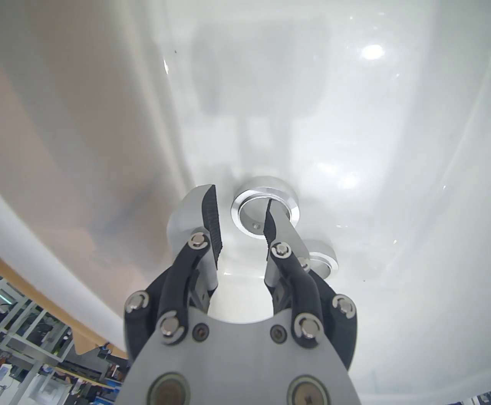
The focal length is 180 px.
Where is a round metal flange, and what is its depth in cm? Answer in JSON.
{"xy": [251, 198], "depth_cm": 12.7}
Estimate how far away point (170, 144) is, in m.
0.115
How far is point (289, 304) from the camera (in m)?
0.071
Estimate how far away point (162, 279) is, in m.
0.080
